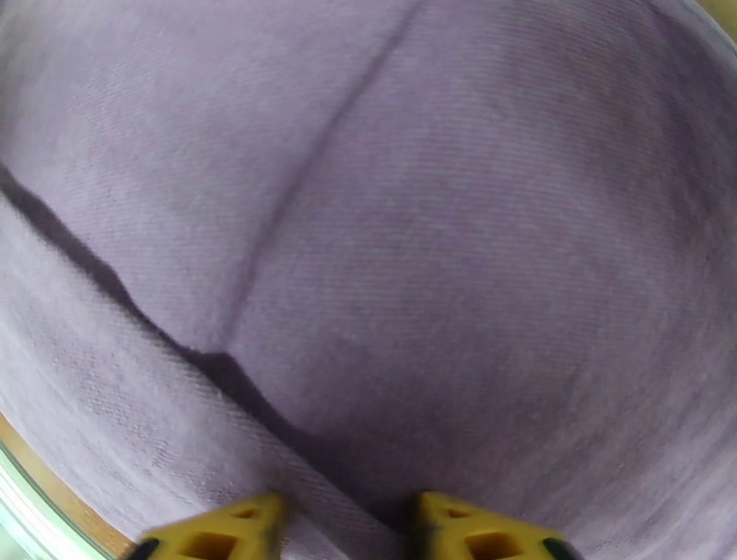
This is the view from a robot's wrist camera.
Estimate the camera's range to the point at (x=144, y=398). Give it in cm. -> 8.6 centimetres
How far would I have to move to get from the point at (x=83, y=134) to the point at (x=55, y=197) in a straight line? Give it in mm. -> 20 millimetres
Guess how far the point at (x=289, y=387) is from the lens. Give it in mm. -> 82 millimetres
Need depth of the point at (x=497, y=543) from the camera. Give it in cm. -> 6.9 centimetres
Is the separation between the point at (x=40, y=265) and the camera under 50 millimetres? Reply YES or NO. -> NO
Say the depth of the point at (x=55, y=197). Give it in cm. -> 7.8 centimetres
